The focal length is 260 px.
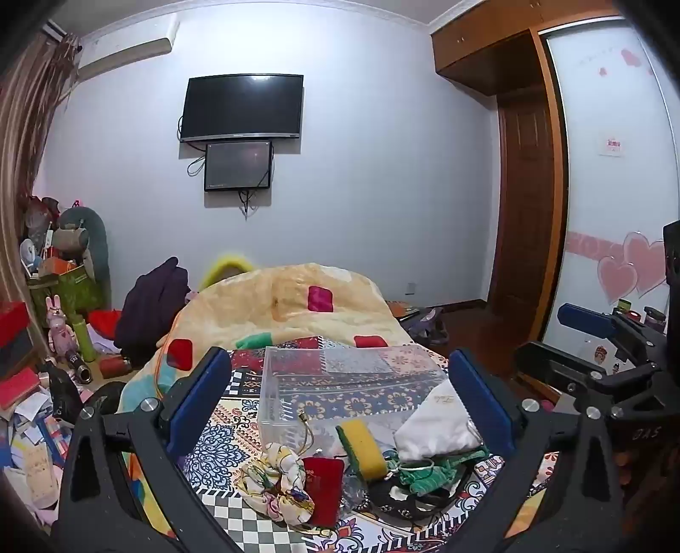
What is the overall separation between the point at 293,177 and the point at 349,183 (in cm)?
36.4

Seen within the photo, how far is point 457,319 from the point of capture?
6.672 feet

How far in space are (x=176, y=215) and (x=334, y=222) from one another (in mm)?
1008

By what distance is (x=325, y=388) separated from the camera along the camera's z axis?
0.40m

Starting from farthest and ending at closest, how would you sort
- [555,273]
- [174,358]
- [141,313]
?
[555,273] → [141,313] → [174,358]

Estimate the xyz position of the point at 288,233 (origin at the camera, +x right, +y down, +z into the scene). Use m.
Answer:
(-0.320, -0.253, 1.578)

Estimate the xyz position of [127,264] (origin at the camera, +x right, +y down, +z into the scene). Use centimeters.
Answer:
(-138.2, -6.5, 127.5)

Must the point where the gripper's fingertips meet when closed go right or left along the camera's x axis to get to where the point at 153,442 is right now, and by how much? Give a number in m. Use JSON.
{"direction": "left", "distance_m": 0.049}

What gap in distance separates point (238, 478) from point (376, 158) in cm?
175.5

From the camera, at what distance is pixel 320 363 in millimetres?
398

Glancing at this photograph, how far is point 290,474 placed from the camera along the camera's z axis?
0.18 meters

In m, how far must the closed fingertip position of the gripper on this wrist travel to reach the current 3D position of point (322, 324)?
0.60

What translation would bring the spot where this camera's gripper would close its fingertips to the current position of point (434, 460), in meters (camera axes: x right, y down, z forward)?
(0.093, 0.150, 0.070)

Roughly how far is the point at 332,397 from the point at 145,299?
2.362 ft

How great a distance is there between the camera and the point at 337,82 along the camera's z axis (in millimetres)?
1385

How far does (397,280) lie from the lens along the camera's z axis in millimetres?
1907

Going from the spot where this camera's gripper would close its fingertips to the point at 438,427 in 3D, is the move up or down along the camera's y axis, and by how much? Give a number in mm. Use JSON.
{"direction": "down", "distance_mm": 118}

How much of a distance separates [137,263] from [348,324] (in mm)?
1439

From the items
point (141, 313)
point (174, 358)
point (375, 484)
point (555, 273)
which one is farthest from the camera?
point (555, 273)

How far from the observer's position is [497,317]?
2.05 metres

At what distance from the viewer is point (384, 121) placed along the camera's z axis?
1.55 metres

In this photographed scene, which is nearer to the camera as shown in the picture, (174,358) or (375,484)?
(375,484)

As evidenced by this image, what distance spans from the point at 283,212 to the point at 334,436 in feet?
4.72

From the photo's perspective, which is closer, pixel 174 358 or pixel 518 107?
pixel 174 358

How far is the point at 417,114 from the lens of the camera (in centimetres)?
160.1

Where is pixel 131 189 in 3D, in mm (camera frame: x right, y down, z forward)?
(-1304, -533, 1171)

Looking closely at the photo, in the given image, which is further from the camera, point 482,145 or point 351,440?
point 482,145
